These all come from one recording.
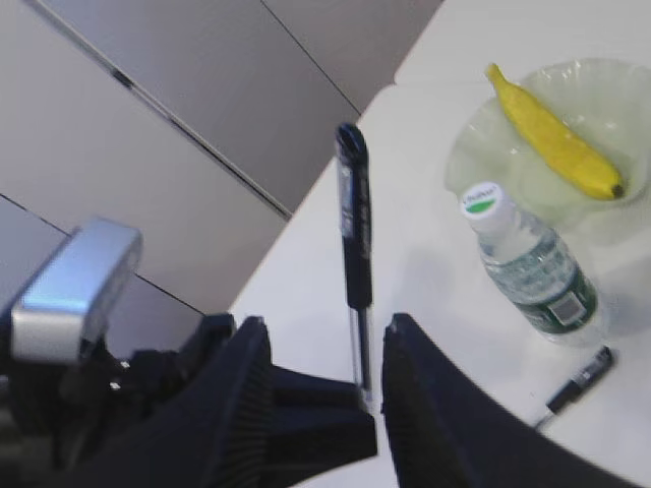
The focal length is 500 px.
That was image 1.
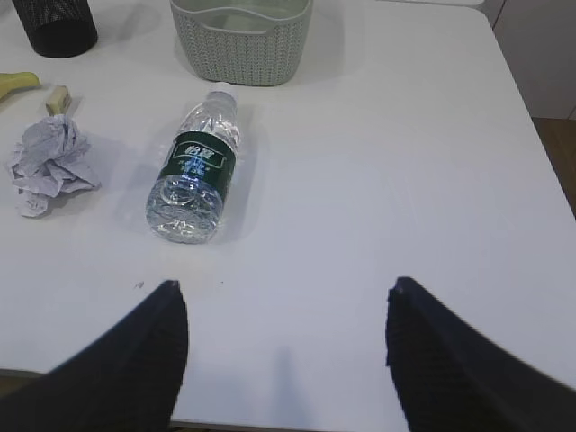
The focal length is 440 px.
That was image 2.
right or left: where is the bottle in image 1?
Right.
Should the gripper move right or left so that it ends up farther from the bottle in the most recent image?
Right.
